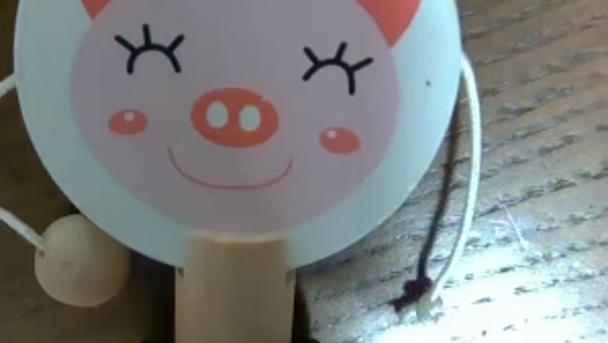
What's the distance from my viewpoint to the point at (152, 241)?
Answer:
Roughly 3.1 inches.
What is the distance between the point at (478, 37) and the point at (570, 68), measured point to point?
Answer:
approx 0.5 inches
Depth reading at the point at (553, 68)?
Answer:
The camera is 3.4 inches from the point at (553, 68).
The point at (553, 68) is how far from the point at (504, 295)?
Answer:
Roughly 1.3 inches.
